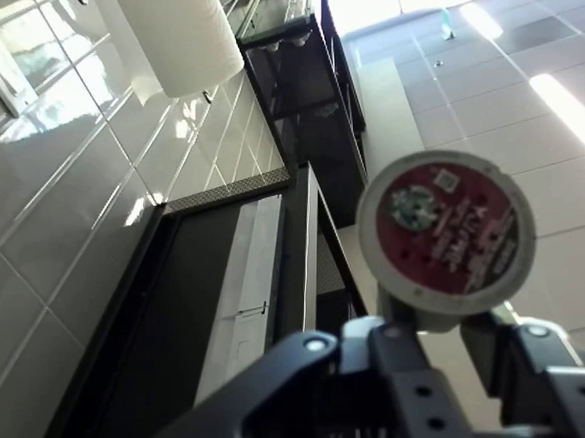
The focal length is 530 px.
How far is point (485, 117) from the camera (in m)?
2.977
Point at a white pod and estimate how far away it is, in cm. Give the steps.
Pixel: (447, 230)
Edge pixels: (368, 269), (526, 195)
Size in the image = √((526 - 368)² + (269 - 195)²) = 174 px
True size ≈ 4.6 cm
Distance = focal length × true size / size in the image = 530 × 4.6 / 174 = 14.0 cm
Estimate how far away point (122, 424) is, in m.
0.637
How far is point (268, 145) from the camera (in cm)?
205.7
